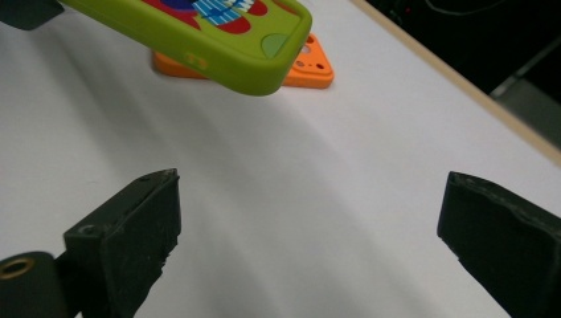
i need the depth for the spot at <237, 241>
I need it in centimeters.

16.0 cm

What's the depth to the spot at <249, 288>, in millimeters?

147 mm

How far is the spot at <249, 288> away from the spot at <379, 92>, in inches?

9.0 in

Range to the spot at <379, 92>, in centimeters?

29.2 cm

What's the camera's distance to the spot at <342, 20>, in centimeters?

36.6 cm

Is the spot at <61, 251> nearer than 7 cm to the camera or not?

no

